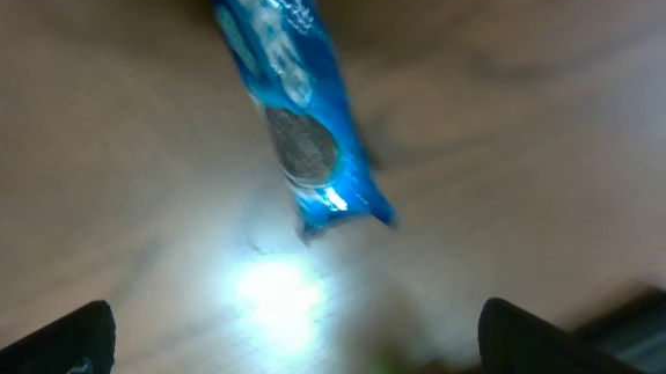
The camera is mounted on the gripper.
Operator: Looking at this photo, what's the depth of the blue packet at (276, 36) in mm?
Robot: 164 mm
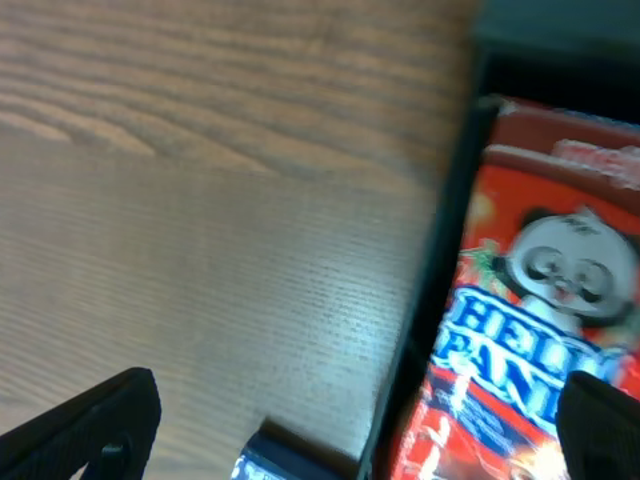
Operator: Looking at this photo, what's the depth of the panda packet at (595, 191) in mm?
Robot: 117 mm
